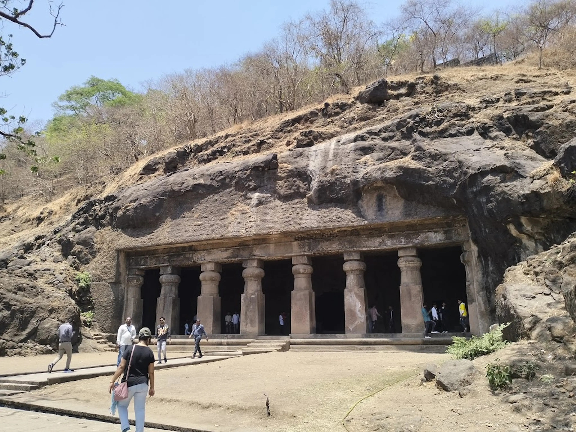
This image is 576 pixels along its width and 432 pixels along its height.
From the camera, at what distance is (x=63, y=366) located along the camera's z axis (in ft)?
37.0

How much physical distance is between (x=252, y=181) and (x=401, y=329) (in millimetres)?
7132

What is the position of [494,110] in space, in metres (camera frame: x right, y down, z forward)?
(5.92, -3.01, 13.41)

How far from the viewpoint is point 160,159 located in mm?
19828

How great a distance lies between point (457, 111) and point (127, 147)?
809 inches

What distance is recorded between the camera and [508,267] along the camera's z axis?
10.3m

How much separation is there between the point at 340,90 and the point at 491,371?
1974cm

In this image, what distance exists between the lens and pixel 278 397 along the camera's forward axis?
22.2 ft

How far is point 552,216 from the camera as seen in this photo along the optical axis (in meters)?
10.4

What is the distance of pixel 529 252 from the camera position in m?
11.0

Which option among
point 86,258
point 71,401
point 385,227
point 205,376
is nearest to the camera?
point 71,401

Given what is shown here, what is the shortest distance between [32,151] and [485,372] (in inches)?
344

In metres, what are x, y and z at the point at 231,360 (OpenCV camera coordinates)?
(-1.41, 3.62, 11.77)

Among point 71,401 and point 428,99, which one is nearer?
point 71,401

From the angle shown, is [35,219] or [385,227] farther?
[35,219]

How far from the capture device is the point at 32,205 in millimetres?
28328

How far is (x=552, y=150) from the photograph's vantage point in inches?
463

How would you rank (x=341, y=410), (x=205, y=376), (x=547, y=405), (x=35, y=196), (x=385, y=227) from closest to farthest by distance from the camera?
(x=547, y=405)
(x=341, y=410)
(x=205, y=376)
(x=385, y=227)
(x=35, y=196)

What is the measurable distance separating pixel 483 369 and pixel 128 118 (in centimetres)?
3055

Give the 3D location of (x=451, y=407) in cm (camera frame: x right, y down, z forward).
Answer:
(187, 219, 537)

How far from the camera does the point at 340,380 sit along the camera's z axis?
25.3 ft

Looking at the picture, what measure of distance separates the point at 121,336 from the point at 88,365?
238 cm
